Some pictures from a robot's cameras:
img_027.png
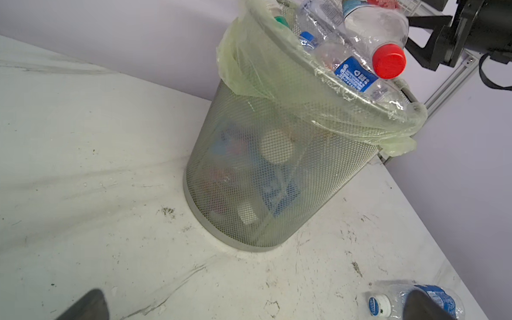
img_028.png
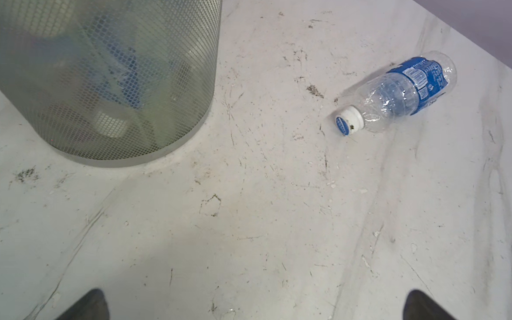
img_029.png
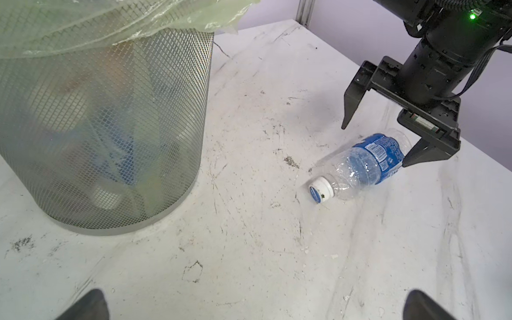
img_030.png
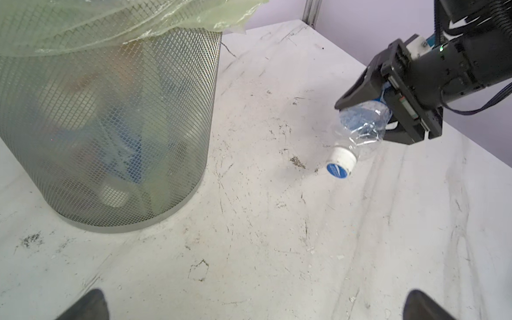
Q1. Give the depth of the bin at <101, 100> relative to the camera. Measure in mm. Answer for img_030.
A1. Around 220 millimeters.

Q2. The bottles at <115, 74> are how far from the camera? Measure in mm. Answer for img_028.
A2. Around 222 millimeters.

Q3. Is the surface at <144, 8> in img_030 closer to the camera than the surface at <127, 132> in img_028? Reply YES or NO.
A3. YES.

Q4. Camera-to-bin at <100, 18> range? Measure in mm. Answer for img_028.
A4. Around 182 millimeters.

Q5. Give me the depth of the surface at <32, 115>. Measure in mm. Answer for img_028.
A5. Around 272 millimeters.

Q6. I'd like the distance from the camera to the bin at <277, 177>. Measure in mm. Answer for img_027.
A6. Around 365 millimeters.

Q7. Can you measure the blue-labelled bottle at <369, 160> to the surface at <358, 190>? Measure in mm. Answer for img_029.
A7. Around 58 millimeters.

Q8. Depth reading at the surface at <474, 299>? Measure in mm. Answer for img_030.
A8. Around 372 millimeters.

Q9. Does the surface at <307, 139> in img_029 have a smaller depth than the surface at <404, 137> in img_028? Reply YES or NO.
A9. NO.

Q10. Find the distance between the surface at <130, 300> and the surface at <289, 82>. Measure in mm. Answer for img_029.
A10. Around 463 millimeters.

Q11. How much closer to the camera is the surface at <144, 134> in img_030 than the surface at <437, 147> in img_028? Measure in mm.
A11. 133 millimeters.

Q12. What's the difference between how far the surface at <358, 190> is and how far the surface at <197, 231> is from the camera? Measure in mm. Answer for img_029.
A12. Around 76 millimeters.

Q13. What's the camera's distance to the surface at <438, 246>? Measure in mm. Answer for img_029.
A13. Around 416 millimeters.

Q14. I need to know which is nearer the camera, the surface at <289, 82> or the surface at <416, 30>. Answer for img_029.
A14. The surface at <416, 30>.

